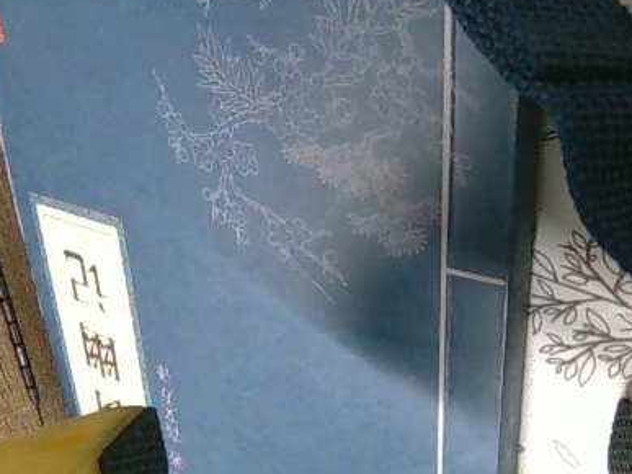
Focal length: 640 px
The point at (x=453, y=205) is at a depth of 0.086 m.
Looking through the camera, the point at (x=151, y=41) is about 0.112 m away.
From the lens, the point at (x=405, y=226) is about 0.092 m away.
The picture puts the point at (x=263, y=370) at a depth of 0.125 m.
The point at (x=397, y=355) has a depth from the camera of 0.102 m.
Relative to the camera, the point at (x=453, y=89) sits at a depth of 0.080 m.
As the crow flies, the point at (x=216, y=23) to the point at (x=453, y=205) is 0.048 m.
